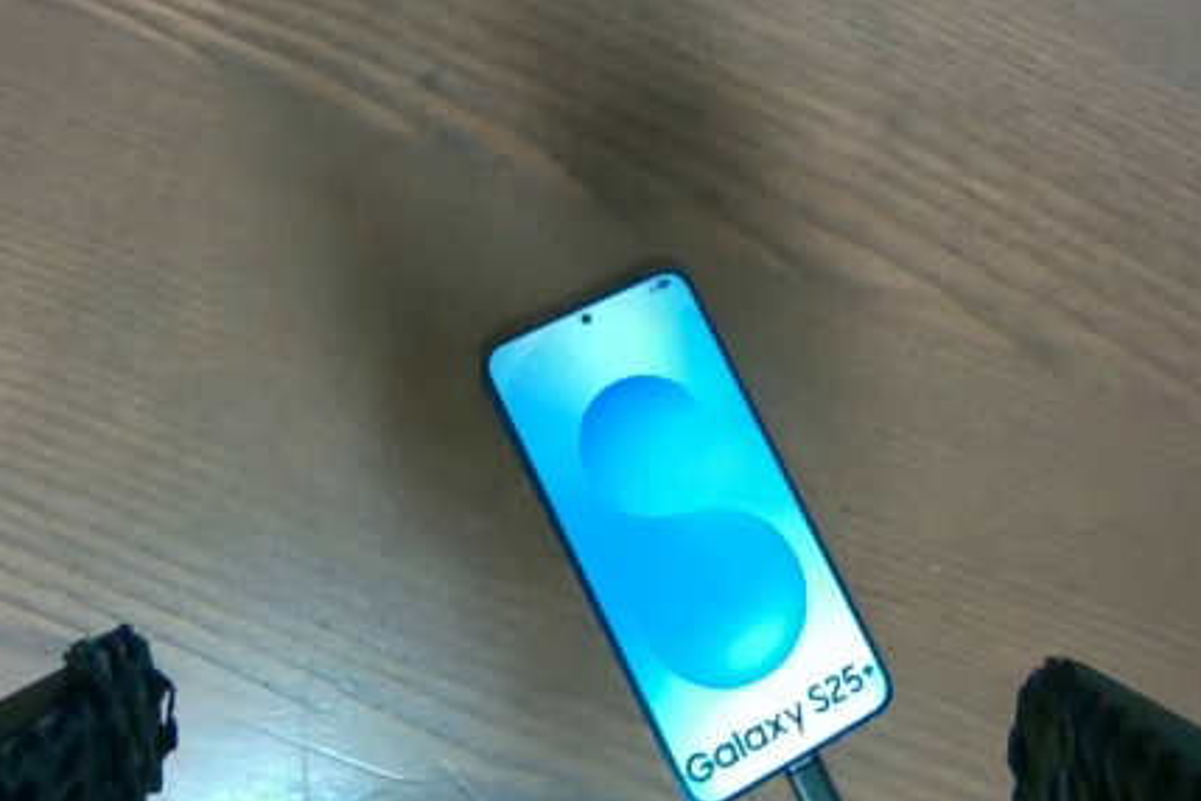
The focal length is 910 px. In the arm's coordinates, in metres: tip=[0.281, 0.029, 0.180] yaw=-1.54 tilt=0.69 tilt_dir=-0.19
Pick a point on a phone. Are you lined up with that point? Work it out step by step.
Phone: pixel (746, 653)
Spot straight below the gripper: (473, 631)
Offset right in the picture ≈ 0.083 m
Offset up in the picture ≈ -0.007 m
Picture right, in the arm's axes = (cos(yaw), sin(yaw)) = (cos(-1.54), sin(-1.54)) = (0.031, -1.000)
Picture up, in the arm's axes = (-sin(yaw), cos(yaw)) = (1.000, 0.031)
Move = offset right × picture right + offset up × picture up = 0.083 × (0.031, -1.000) + (-0.007) × (1.000, 0.031) = (-0.004, -0.083) m
New position = tip + move = (0.281, 0.029) + (-0.004, -0.083) = (0.277, -0.054) m
Distance to move = √((-0.004)² + (-0.083)²) = 0.083 m
Lined up (within 0.02 m)? 0.083 ≥ 0.02, so no
